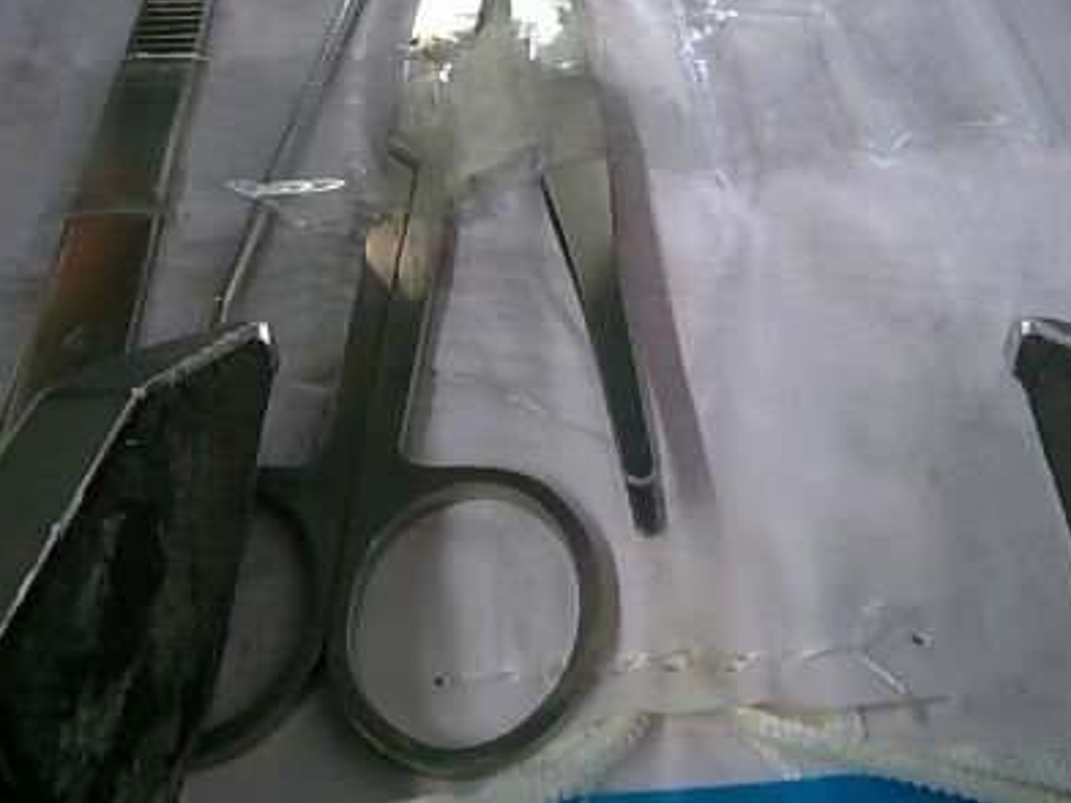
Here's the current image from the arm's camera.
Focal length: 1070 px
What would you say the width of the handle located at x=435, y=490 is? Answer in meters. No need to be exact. about 0.02 meters
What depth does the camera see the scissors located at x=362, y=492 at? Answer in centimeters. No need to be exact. about 10 centimeters
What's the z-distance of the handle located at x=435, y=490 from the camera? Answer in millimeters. about 96 millimeters
